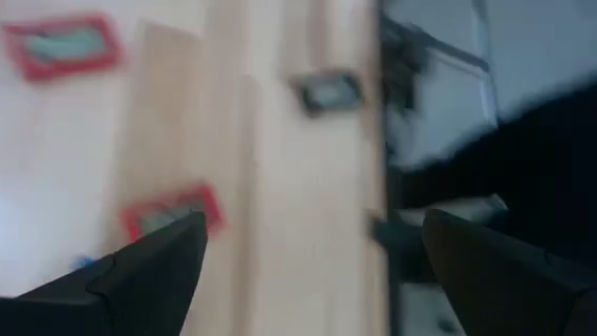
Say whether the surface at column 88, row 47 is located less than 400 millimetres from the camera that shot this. Yes.
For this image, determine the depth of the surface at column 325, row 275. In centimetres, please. 29.4
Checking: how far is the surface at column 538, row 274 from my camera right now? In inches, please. 2.6
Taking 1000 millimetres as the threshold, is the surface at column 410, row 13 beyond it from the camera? Yes.
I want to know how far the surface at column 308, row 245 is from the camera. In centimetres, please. 29.3
